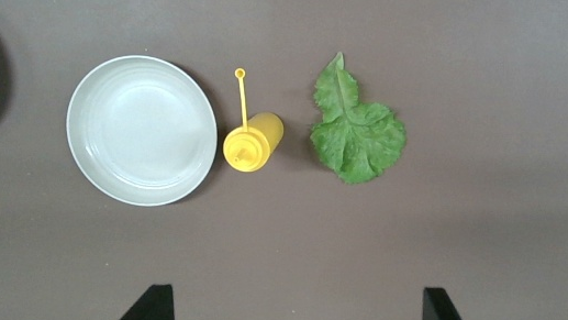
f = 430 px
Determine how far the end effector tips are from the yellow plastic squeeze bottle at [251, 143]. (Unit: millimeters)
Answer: 272 mm
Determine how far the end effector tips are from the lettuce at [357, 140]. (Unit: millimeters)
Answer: 405 mm
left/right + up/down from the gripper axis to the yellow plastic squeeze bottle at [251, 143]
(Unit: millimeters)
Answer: 65 mm left, then 29 mm up
